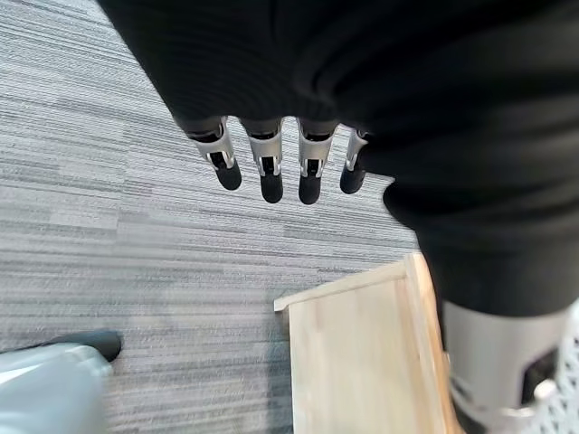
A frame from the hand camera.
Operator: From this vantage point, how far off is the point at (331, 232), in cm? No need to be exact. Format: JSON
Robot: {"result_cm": 77}
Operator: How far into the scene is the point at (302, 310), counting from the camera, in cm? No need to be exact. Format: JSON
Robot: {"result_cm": 49}
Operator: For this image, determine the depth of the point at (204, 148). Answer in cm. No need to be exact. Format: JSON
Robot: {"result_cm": 14}
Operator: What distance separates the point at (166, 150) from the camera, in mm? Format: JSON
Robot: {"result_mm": 632}
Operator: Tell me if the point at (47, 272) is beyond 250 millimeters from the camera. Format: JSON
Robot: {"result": true}
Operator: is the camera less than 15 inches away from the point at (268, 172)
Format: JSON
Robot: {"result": true}
